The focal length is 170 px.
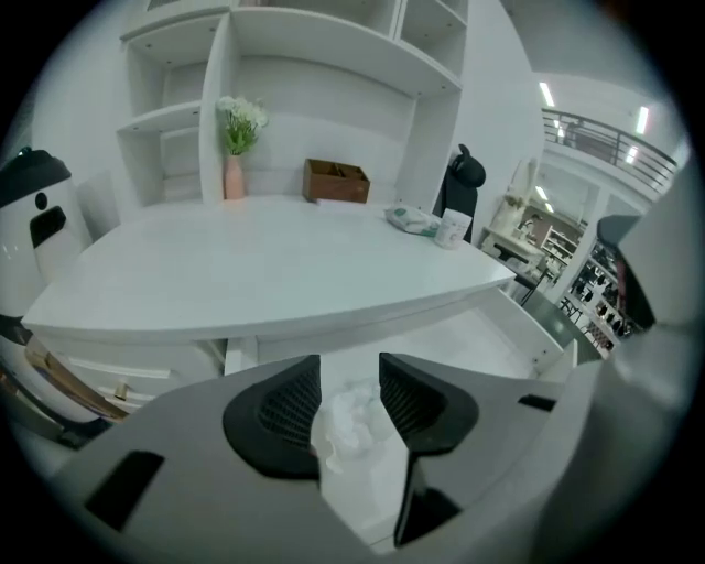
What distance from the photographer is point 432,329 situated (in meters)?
0.303

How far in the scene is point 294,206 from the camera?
0.402 m

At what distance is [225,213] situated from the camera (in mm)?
300

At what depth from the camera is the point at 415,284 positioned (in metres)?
0.191

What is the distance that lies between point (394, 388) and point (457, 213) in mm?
365

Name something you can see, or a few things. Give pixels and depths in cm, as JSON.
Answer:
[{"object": "pulled-out desk drawer", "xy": [485, 336], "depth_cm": 30.5}]

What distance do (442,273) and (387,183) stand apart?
61.9cm

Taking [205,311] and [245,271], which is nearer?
[205,311]

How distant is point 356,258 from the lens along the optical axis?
8.61 inches

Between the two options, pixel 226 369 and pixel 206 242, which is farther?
pixel 206 242

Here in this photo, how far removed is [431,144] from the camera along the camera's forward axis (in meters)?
0.485

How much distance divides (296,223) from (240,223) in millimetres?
105

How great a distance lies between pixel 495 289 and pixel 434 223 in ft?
0.769

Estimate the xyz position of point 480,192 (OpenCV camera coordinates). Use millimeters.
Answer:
(916, -622, 919)

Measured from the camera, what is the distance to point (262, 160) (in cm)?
45.6

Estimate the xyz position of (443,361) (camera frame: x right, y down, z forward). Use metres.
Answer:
(0.156, 0.140, 0.244)

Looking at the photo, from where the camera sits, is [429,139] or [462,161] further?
[462,161]

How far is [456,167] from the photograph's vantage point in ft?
2.079
